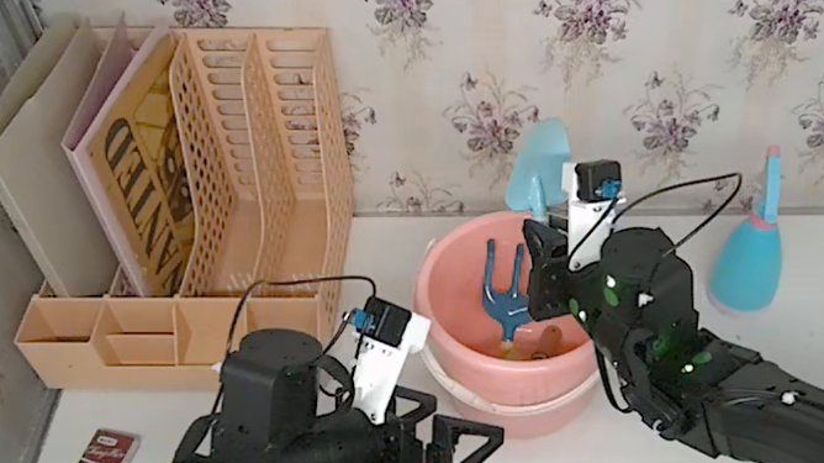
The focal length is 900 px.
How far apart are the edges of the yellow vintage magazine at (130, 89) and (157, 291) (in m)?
0.23
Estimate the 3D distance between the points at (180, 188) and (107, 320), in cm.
17.3
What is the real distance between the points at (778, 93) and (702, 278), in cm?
25.3
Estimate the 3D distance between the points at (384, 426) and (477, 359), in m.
0.19
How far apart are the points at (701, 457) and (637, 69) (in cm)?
59.9
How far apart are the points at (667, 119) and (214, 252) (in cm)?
60.8
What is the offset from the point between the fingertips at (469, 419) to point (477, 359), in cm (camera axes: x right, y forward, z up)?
0.4, 8.8, 4.5
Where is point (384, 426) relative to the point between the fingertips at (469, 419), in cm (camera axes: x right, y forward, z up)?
-6.1, -8.4, 0.6
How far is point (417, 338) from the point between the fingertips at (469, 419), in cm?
10.5
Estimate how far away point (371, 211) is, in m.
1.26
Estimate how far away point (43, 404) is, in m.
1.07
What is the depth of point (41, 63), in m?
0.95
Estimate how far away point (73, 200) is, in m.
0.92
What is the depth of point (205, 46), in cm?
107.6
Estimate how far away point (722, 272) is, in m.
1.11
